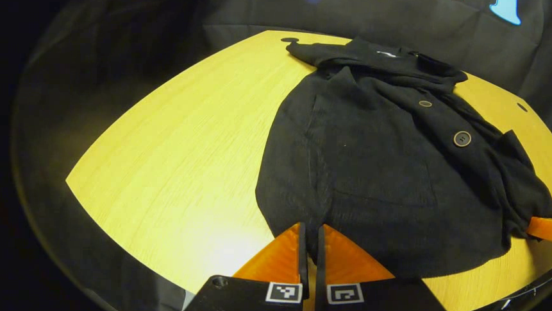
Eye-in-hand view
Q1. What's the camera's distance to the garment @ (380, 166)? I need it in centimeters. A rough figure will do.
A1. Roughly 17 centimeters.

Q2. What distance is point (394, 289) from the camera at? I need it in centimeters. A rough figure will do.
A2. 6 centimeters from the camera.

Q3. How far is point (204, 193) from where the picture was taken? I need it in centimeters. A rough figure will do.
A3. About 17 centimeters.

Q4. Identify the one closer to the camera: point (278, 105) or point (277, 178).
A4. That's point (277, 178).

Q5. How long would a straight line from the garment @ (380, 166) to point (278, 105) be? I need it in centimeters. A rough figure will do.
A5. It comes to 15 centimeters.

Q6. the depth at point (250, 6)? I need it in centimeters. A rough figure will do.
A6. It's 65 centimeters away.

